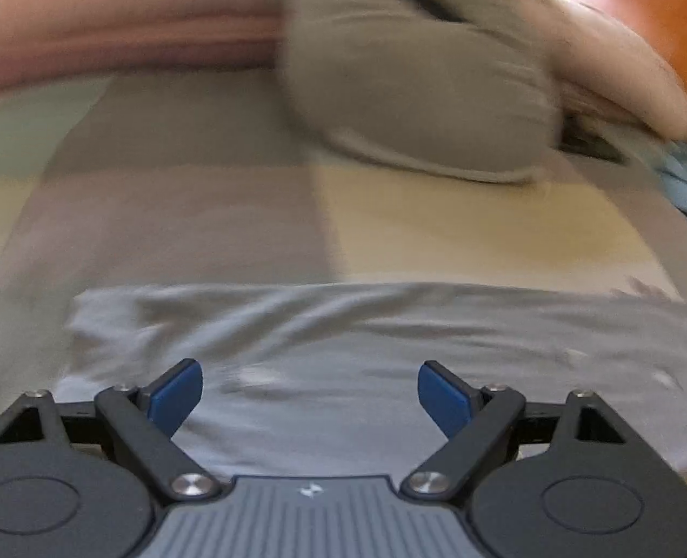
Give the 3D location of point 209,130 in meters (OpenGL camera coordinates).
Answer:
(-0.123, 0.139, -0.344)

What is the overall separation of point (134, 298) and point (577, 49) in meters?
0.72

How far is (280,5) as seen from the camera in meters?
0.42

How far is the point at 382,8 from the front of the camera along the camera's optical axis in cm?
33.1

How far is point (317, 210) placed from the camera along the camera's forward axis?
28.1 centimetres

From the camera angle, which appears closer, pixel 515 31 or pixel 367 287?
pixel 367 287

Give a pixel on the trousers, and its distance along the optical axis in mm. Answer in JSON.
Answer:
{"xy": [369, 338], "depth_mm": 210}

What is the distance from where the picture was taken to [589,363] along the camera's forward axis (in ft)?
0.74

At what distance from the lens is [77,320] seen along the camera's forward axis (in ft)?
0.59

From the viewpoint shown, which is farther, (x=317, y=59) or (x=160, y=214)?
(x=317, y=59)

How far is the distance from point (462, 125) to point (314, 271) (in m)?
0.21

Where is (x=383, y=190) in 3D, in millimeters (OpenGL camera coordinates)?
(32, 69, -313)

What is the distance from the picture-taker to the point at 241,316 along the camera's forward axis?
8.05 inches

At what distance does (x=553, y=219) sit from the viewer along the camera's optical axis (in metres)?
0.34

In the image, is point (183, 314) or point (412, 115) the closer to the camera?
point (183, 314)

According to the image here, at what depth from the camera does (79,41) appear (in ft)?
1.29

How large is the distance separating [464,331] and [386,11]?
312 millimetres

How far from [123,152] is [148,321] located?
197 mm
